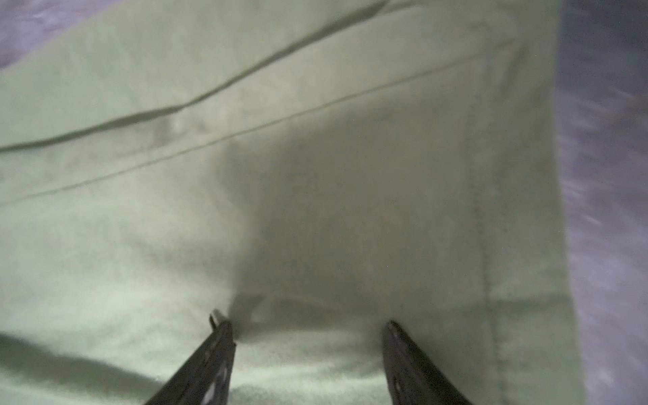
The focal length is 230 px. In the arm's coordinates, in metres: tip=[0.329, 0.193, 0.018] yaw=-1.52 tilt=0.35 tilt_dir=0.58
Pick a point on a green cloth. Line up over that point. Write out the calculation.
Green cloth: at (287, 163)
Going straight down, the gripper lands at: (312, 317)
Gap right in the picture ≈ -0.011 m
Gap up in the picture ≈ 0.065 m
Picture right, in the arm's axes = (cos(yaw), sin(yaw)) = (cos(-1.52), sin(-1.52)) = (0.051, -0.999)
Picture up, in the arm's axes = (-sin(yaw), cos(yaw)) = (0.999, 0.051)
Move = gap right × picture right + gap up × picture up = -0.011 × (0.051, -0.999) + 0.065 × (0.999, 0.051) = (0.064, 0.014) m
New position = tip + move = (0.329, 0.193) + (0.064, 0.014) = (0.393, 0.207) m
Distance to move = √(0.064² + 0.014²) = 0.066 m
Already lined up (within 0.02 m)? 0.066 ≥ 0.02, so no
